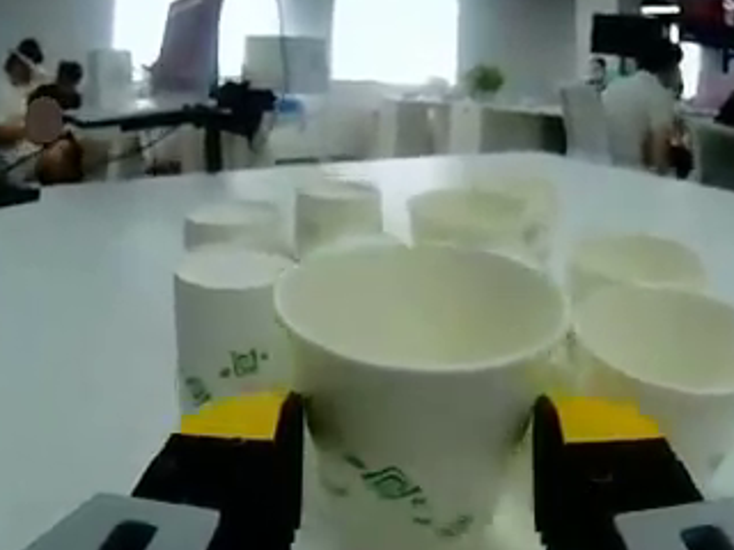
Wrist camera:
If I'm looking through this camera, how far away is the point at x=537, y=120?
351.9 centimetres
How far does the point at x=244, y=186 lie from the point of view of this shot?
68.7 centimetres
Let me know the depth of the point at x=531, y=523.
16.1 centimetres
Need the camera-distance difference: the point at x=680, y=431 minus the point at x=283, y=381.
-6.7 centimetres
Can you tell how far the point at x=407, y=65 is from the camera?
470.9 centimetres
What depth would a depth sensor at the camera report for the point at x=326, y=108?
444.8 centimetres
